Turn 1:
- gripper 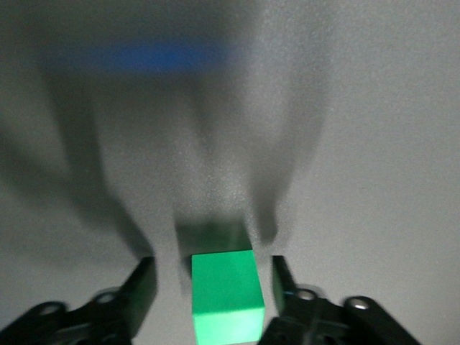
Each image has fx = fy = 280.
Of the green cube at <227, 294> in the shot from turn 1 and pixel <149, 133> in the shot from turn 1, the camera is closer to pixel <149, 133> in the shot from turn 1.
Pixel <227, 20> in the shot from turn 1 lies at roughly 86 mm from the camera.
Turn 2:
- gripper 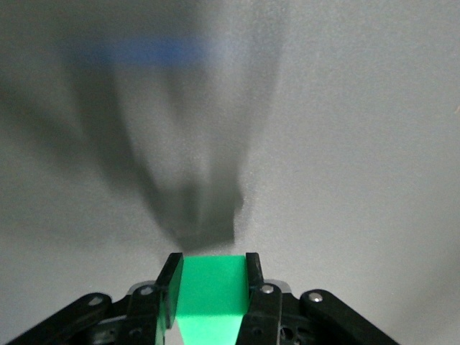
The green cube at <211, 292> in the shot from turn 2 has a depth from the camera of 135 mm.
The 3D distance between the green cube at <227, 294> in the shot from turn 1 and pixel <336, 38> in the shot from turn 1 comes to 118 mm.
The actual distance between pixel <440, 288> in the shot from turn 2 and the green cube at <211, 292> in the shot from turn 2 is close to 259 mm.
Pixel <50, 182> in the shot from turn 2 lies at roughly 130 mm from the camera.
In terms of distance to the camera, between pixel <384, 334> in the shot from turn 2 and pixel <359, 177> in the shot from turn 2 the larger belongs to pixel <359, 177> in the shot from turn 2.
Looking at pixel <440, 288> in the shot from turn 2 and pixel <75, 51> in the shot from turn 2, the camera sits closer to pixel <75, 51> in the shot from turn 2.
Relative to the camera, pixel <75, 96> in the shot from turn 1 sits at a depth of 95 mm.
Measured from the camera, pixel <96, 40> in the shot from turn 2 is 100 mm away.
